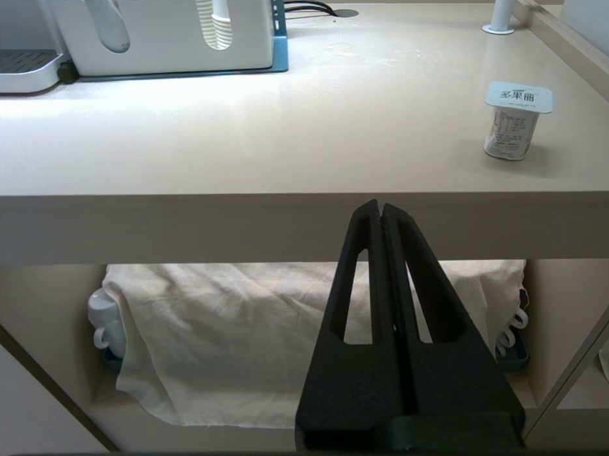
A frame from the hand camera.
Input: whether point (382, 189) is farther from the viewer than point (215, 295)
[a] No
[b] Yes
Output: a
Input: Estimate depth: point (327, 132).
[a] 19.2 inches
[b] 8.4 inches
[c] 12.7 inches
Output: a
Input: How far from the camera would you say point (606, 129) is?
[a] 31.6 inches
[b] 10.5 inches
[c] 18.2 inches
[d] 54.7 inches
Output: c
Input: depth of point (192, 337)
[a] 14.9 inches
[b] 29.8 inches
[c] 3.7 inches
[d] 7.4 inches
Output: b
Input: Can you tell how far point (71, 153) is from the camera?
[a] 50.5 inches
[b] 82.3 inches
[c] 31.0 inches
[d] 19.0 inches
Output: d
Input: What distance separates point (475, 33) from the camera?
[a] 29.0 inches
[b] 7.7 inches
[c] 14.9 inches
Output: a
